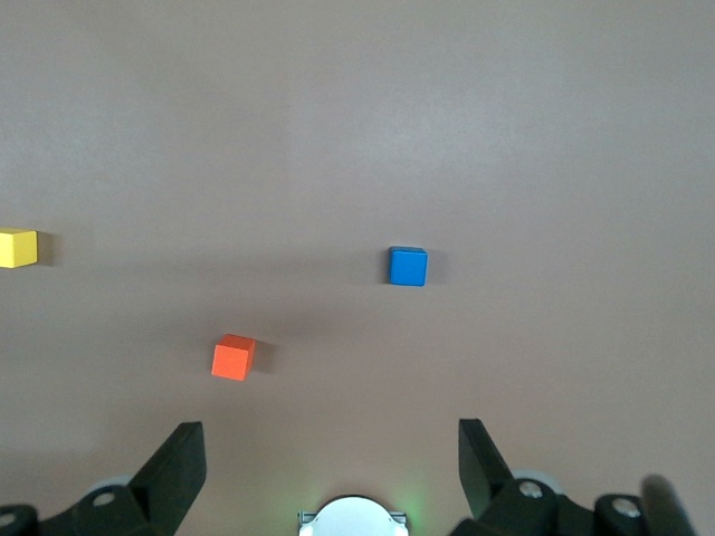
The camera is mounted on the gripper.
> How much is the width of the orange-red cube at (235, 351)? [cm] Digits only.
5.5
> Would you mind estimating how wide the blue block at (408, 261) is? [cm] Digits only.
5.0
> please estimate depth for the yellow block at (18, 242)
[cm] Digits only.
61.8
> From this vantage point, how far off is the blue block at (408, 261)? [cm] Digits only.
61.2
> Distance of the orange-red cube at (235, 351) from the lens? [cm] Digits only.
64.1
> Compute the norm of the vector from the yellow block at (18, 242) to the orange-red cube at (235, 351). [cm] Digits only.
34.8
